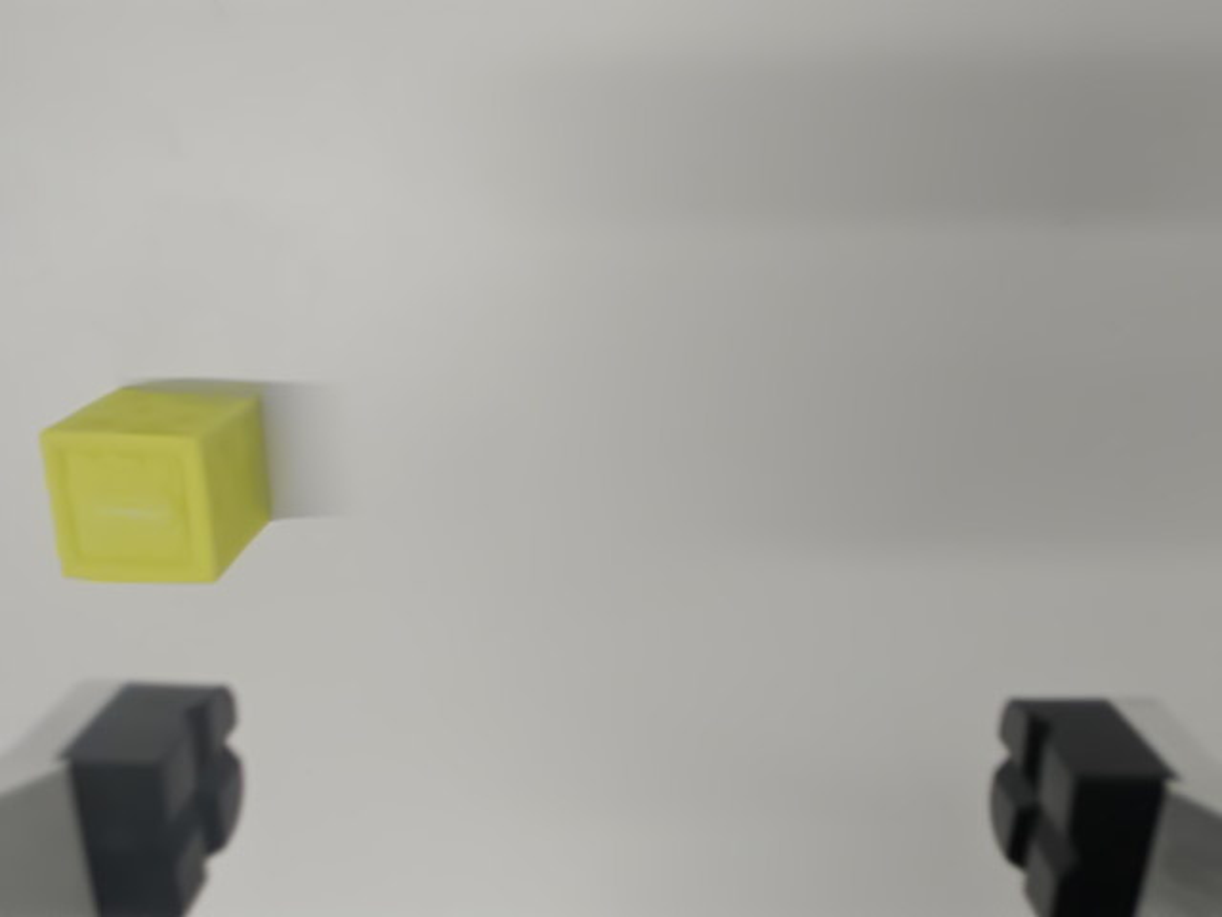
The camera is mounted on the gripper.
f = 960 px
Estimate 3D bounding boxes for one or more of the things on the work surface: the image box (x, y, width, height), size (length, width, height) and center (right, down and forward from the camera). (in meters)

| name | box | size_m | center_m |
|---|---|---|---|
| yellow cube | [42, 388, 229, 195] | [0.059, 0.057, 0.054] | [-0.163, 0.007, 0.360] |

